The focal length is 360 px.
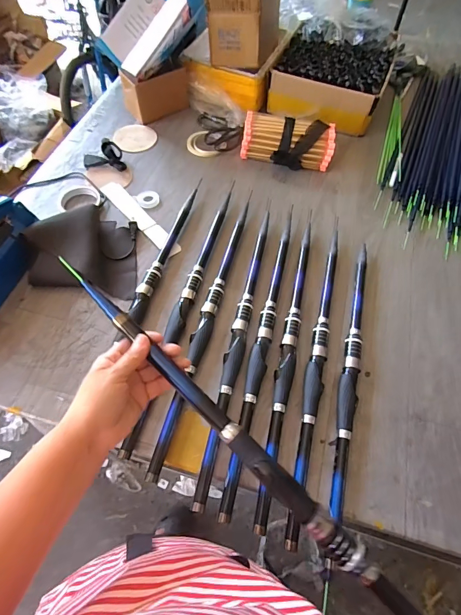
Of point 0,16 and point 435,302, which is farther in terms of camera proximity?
point 0,16

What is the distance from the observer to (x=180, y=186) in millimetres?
838

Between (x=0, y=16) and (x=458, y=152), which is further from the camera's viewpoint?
(x=0, y=16)

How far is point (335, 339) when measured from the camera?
0.64 meters

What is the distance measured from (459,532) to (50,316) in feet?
2.37

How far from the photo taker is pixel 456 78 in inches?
40.95

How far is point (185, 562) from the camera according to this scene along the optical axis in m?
0.35

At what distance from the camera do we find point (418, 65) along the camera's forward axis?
1078 mm

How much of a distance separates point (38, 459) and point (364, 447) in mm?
445

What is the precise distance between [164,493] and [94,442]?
3.294 ft

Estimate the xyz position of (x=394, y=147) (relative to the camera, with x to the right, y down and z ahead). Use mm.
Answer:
(410, -401, 908)

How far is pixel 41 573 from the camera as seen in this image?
3.443 feet

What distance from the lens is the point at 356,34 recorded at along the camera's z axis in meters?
0.94

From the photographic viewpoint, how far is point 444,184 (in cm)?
82.2

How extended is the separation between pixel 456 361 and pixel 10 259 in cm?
81.3

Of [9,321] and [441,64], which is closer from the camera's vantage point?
[9,321]

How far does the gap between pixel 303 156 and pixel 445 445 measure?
648 mm

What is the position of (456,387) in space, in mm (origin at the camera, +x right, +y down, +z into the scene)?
(374, 133, 600)

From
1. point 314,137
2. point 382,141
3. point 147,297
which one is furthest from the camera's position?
point 382,141

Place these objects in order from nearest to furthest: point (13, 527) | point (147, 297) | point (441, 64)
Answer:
point (13, 527), point (147, 297), point (441, 64)

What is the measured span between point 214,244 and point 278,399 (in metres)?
0.35

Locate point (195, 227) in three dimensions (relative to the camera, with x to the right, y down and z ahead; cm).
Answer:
(-7.5, -17.1, 77.3)

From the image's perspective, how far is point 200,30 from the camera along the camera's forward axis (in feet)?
3.45
